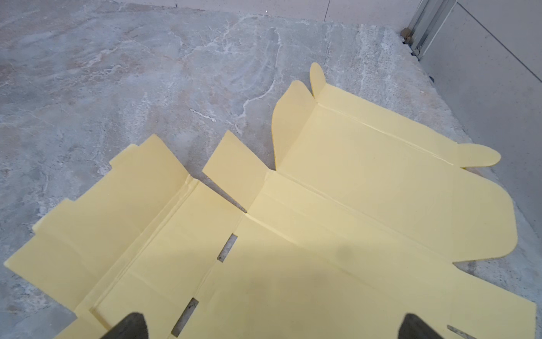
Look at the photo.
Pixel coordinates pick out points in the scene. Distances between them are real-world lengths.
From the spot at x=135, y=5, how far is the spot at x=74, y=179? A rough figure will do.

0.25 m

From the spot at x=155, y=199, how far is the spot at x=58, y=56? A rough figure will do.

0.21 m

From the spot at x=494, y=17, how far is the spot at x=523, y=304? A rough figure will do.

0.33 m

